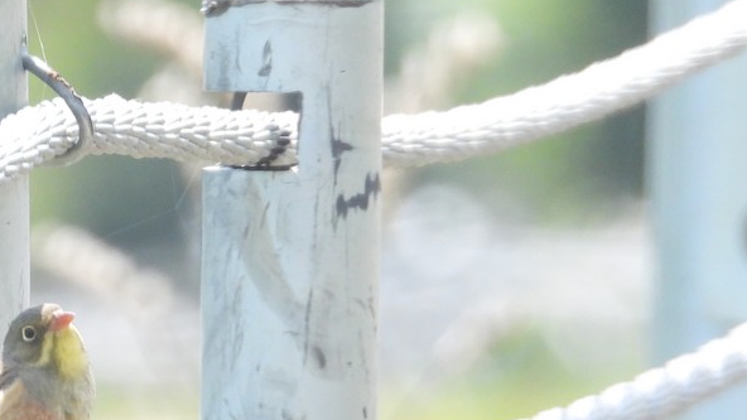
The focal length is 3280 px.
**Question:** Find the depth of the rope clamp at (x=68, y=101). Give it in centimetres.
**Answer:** 117.1cm

